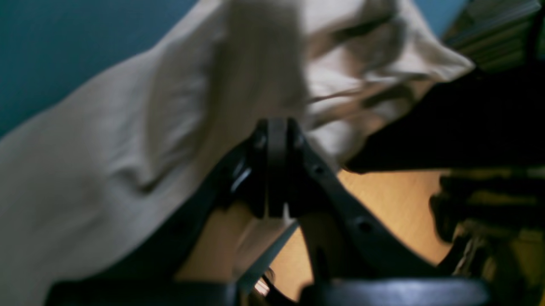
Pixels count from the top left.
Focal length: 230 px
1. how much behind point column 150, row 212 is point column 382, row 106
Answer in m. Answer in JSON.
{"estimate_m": 0.115}
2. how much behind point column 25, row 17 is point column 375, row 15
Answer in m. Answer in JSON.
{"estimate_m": 0.088}
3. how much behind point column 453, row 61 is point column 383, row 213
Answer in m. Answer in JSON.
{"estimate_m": 1.047}
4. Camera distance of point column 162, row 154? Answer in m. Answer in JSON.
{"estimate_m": 0.111}
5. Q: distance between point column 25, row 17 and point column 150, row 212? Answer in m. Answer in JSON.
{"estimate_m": 0.132}
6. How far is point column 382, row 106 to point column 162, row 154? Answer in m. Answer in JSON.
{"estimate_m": 0.201}
